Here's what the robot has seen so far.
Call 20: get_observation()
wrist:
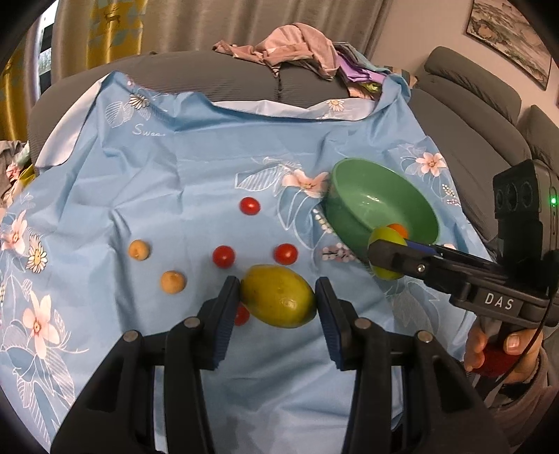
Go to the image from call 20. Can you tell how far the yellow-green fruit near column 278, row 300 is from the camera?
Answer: 102 millimetres.
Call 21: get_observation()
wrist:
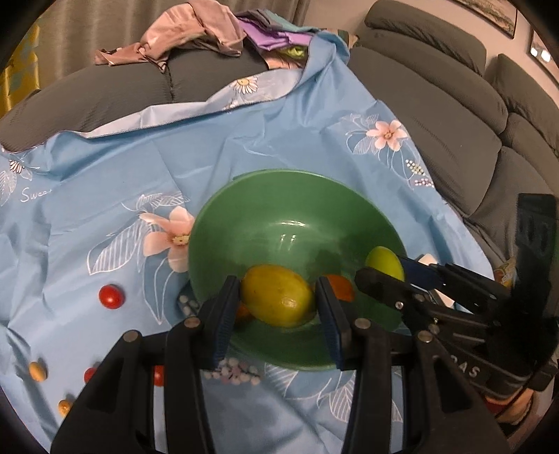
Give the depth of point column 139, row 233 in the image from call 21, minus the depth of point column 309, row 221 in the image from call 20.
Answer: -102 millimetres.
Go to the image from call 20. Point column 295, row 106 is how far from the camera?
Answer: 538 millimetres.
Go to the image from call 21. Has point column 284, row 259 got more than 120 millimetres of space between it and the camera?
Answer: Yes.
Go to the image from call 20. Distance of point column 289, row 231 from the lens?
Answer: 312 millimetres.
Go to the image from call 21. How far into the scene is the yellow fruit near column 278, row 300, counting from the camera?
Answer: 101 millimetres.
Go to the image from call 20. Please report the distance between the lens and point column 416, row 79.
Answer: 793 millimetres.
